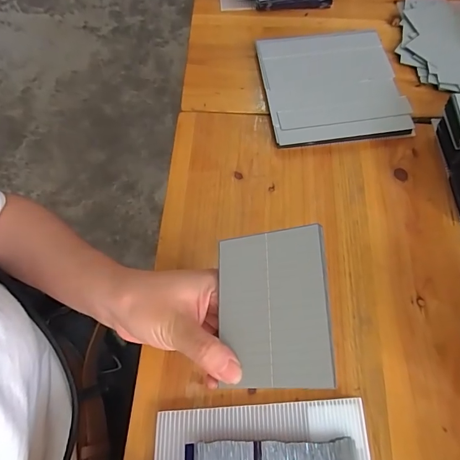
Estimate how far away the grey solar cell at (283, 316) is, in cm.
25.1
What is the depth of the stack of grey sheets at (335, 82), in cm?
44.4
